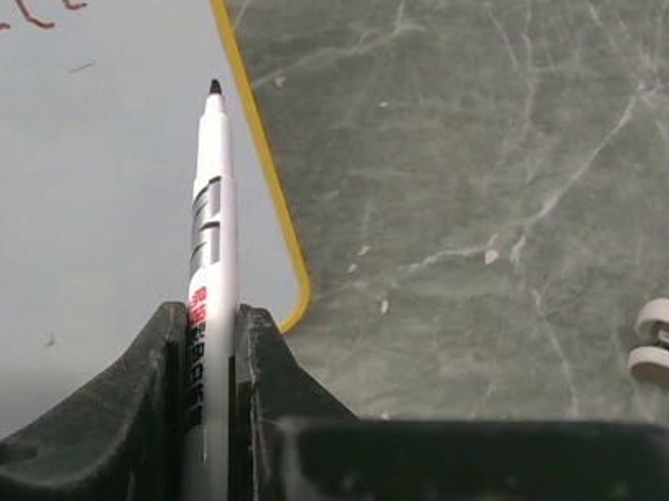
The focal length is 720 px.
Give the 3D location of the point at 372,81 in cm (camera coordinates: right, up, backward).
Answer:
(2.6, 12.2, -51.9)

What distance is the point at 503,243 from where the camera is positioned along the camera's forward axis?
0.46m

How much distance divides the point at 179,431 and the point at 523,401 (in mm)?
330

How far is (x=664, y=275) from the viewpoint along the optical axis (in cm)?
45.6

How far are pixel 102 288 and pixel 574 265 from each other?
0.28 metres

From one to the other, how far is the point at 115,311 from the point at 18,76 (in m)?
0.12

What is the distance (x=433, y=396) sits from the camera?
0.41 m

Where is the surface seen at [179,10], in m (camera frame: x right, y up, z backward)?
(-0.070, 0.109, -0.315)

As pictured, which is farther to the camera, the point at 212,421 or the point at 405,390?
the point at 405,390

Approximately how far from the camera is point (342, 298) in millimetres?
440

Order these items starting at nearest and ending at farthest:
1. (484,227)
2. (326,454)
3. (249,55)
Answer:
(326,454) < (484,227) < (249,55)

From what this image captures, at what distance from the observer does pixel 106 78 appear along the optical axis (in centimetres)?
31.3

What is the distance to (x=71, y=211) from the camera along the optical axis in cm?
32.9

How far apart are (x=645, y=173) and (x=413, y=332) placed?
0.19 metres

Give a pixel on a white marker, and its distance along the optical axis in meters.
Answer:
(207, 255), 0.148 meters

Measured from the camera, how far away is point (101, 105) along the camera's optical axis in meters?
0.32

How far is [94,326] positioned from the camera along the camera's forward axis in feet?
1.16

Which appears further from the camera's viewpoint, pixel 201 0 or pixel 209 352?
pixel 201 0
